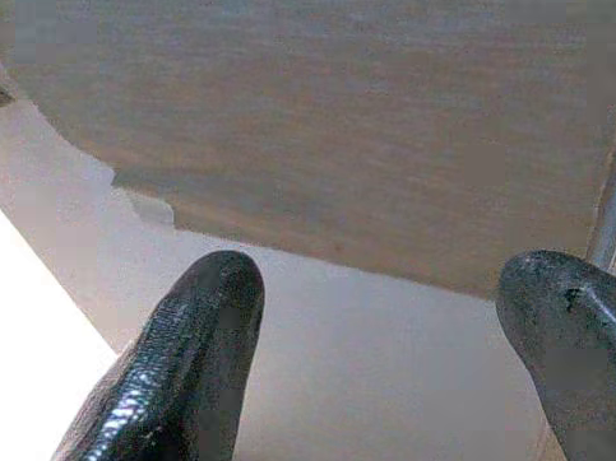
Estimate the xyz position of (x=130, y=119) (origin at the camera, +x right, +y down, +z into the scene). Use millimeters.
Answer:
(-103, -65, 311)

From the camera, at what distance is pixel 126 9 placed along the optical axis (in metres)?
0.25

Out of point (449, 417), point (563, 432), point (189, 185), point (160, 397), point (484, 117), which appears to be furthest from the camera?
point (449, 417)

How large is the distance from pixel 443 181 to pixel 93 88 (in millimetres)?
205

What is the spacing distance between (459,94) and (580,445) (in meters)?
0.15

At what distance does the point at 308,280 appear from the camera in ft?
1.18

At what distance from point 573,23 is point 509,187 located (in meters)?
0.07

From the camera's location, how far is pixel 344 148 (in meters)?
0.25

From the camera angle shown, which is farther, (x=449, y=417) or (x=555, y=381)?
(x=449, y=417)

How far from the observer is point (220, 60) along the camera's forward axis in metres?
0.24

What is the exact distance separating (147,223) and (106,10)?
0.609ft

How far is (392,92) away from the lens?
0.694ft

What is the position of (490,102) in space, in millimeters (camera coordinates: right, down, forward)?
(70, -49, 194)

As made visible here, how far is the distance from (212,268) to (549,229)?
185mm

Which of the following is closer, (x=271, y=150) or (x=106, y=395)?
(x=106, y=395)

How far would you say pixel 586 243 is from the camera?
223mm

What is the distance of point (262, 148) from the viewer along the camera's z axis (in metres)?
0.28

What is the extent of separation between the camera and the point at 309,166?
0.27 metres

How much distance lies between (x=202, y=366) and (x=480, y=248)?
21.4 cm

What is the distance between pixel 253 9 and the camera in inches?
8.50

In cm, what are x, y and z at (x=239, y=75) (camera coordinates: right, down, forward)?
(-3.2, -7.2, 24.5)

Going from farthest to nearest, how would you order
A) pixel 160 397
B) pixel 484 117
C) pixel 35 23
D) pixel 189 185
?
pixel 189 185 → pixel 35 23 → pixel 484 117 → pixel 160 397

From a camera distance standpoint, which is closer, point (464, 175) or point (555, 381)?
point (555, 381)
